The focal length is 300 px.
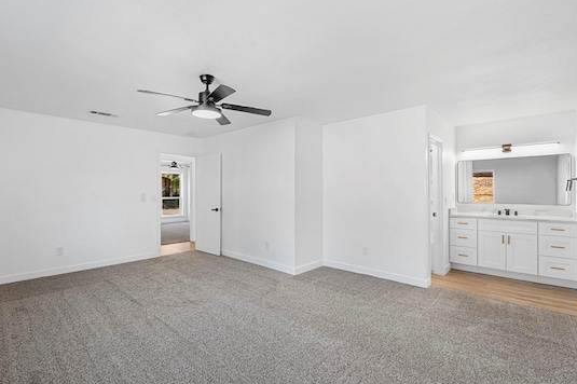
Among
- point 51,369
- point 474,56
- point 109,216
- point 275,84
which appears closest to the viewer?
point 51,369

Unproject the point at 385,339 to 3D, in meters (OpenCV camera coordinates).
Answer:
(0.83, 1.27, 2.64)

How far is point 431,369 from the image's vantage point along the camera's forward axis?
2208 mm

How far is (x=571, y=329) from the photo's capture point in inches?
114

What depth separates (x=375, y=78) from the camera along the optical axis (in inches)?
123

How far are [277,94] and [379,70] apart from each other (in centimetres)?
116

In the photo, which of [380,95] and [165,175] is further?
[165,175]

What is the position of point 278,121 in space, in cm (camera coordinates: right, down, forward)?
(-16, -113, 482)

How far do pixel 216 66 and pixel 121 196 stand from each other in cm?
358

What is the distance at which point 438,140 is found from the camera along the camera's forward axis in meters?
4.58

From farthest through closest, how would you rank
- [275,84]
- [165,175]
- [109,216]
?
[165,175]
[109,216]
[275,84]

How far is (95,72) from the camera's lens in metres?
2.86

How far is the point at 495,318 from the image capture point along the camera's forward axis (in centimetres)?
311

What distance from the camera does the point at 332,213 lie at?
5.07 metres

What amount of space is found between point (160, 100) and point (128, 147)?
2.02m

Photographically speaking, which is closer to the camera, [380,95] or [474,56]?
[474,56]

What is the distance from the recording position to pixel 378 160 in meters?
4.52

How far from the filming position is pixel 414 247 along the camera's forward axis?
416 centimetres

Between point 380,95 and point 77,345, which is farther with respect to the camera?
point 380,95

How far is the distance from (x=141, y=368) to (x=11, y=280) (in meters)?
3.40

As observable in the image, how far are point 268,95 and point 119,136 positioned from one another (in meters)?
3.16

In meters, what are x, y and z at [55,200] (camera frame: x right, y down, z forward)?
(-3.56, 0.12, 4.47)

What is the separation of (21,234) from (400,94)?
17.8 feet
